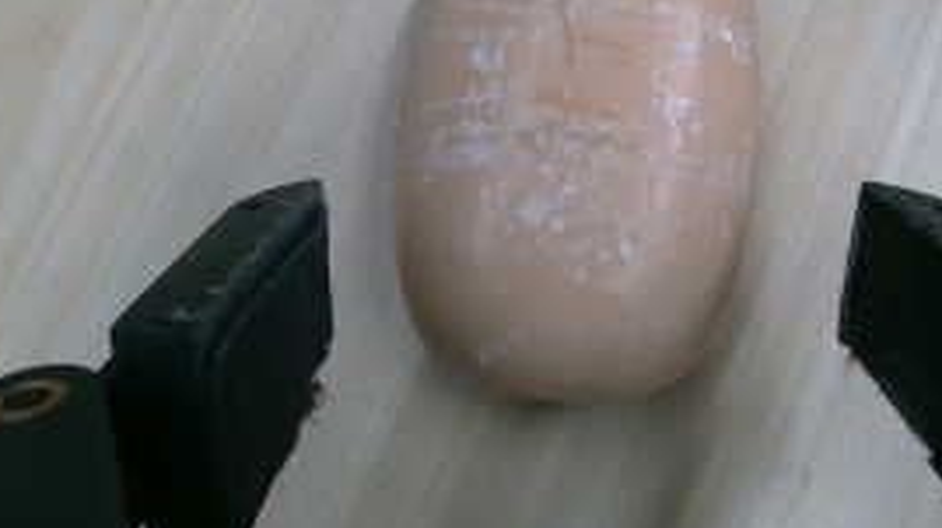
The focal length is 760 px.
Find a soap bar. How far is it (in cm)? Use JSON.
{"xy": [579, 89], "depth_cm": 11.6}
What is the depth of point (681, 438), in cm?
12.9
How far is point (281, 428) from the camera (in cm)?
7.9
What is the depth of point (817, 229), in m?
0.136
